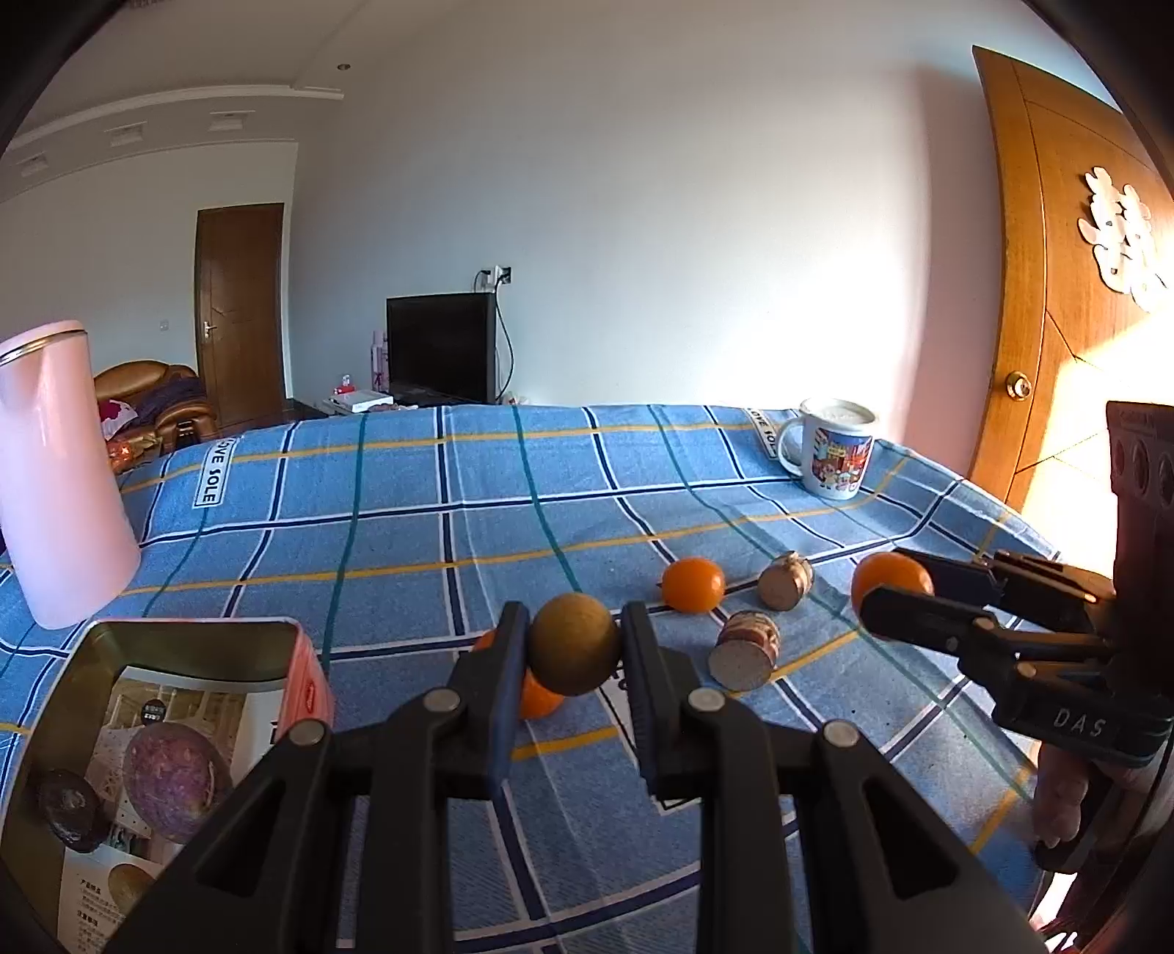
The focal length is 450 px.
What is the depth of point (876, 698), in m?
0.19
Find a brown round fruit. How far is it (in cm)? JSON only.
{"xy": [574, 654], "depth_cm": 10.7}
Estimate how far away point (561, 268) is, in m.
1.45
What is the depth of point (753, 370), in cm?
117.0
